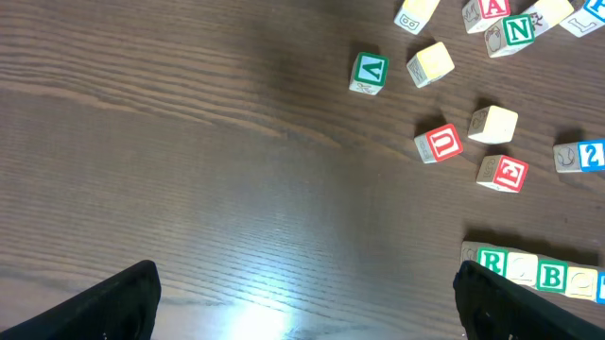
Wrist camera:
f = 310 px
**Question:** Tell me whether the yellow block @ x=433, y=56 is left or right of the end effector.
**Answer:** right

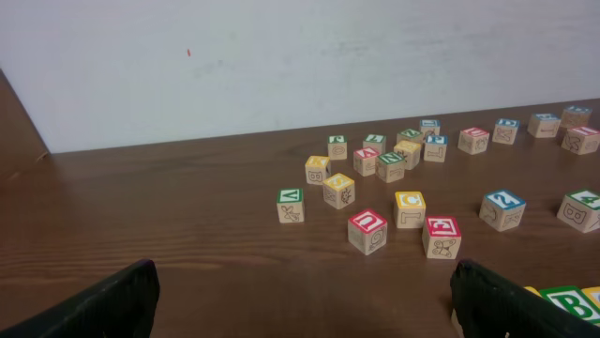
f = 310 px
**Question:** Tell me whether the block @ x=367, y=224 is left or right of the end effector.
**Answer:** right

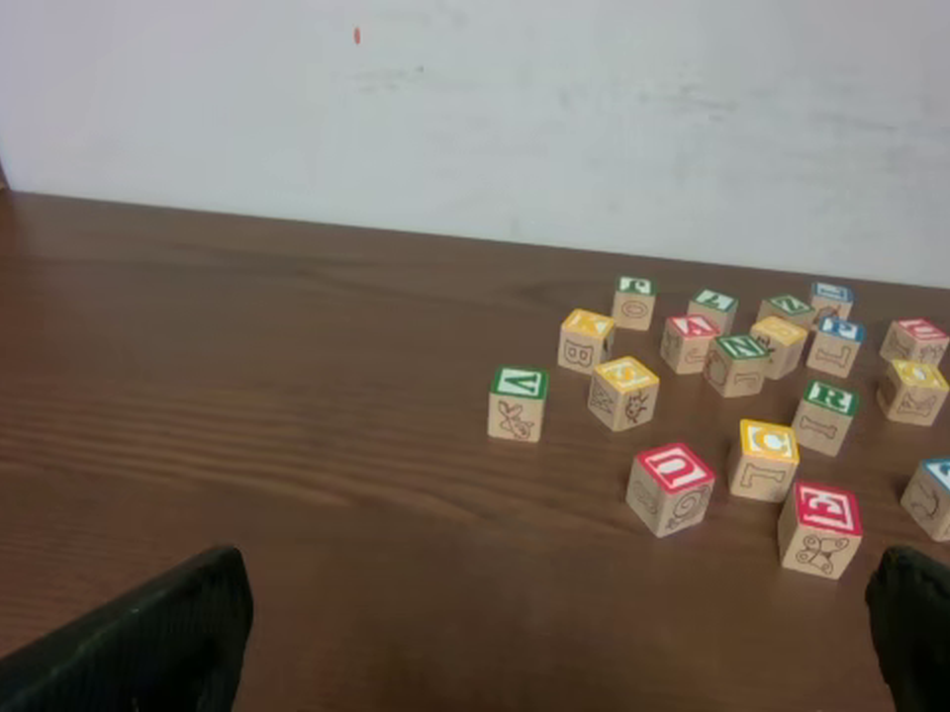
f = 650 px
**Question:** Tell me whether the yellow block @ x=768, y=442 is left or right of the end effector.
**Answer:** right

